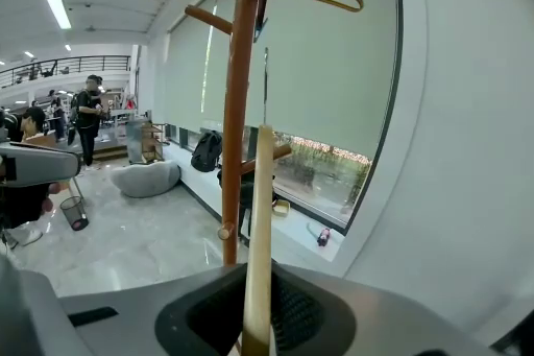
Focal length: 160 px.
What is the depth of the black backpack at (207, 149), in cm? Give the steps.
Physical size ≈ 46.0 cm
Edges: (200, 170), (214, 131)
Apparent size = √((214 - 200)² + (170 - 131)²) = 41 px
Depth = focal length × physical size / apparent size = 160 × 46.0 / 41 = 179.5 cm
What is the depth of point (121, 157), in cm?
286.1
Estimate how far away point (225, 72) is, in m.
1.28
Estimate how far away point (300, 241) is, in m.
0.89
